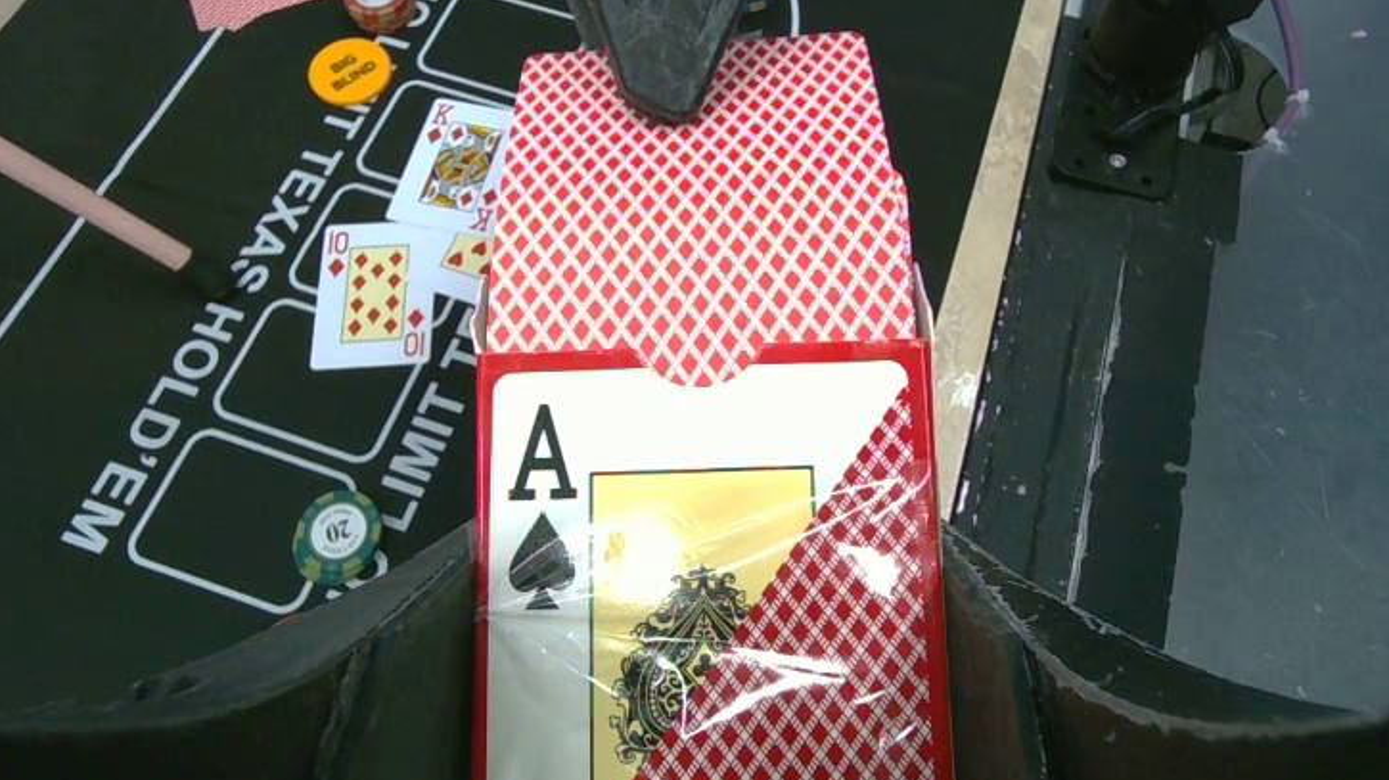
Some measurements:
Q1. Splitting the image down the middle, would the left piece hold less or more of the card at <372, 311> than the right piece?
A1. More

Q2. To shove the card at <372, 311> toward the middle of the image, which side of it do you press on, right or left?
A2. Left

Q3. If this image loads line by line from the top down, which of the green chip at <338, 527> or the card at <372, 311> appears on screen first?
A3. The card

